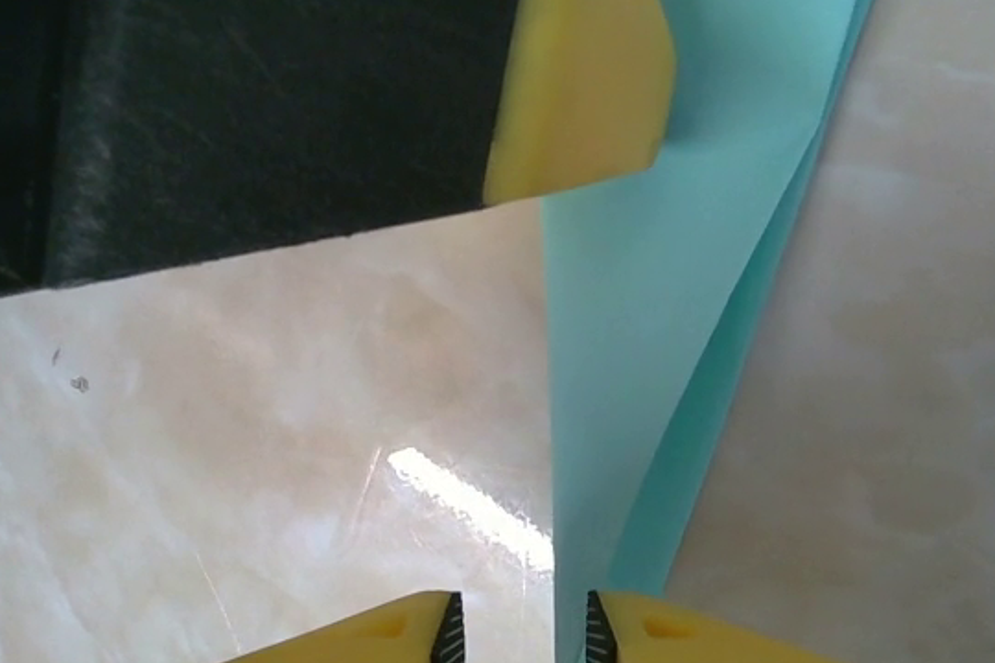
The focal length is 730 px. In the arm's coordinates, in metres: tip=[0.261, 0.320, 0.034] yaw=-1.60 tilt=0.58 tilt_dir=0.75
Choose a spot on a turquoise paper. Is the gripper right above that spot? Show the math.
Turquoise paper: pixel (662, 256)
Going straight down, the gripper lands at: (591, 565)
Gap right in the picture ≈ 0.012 m
Gap up in the picture ≈ 0.049 m
Picture right, in the arm's axes = (cos(yaw), sin(yaw)) = (cos(-1.60), sin(-1.60)) = (-0.029, -1.000)
Picture up, in the arm's axes = (-sin(yaw), cos(yaw)) = (1.000, -0.029)
Move = gap right × picture right + gap up × picture up = 0.012 × (-0.029, -1.000) + 0.049 × (1.000, -0.029) = (0.049, -0.013) m
Goal = tip + move = (0.261, 0.320) + (0.049, -0.013) = (0.310, 0.307) m
Distance to move = √(0.049² + (-0.013)²) = 0.051 m
Lined up (within 0.02 m)? 0.051 ≥ 0.02, so no
